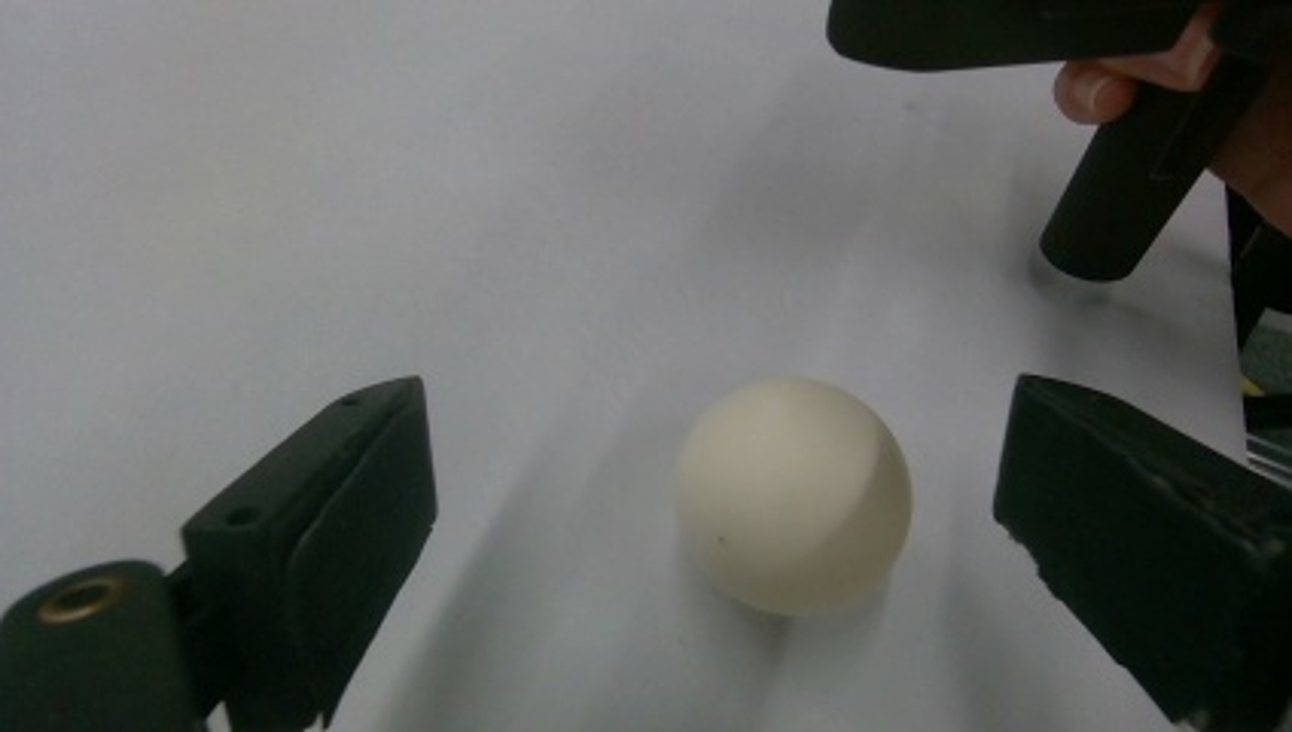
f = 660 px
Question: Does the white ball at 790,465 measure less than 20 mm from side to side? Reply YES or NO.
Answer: NO

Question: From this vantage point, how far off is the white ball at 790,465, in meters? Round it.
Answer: around 0.10 m

